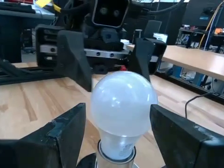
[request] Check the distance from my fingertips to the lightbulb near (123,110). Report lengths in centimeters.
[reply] about 0.5 centimeters
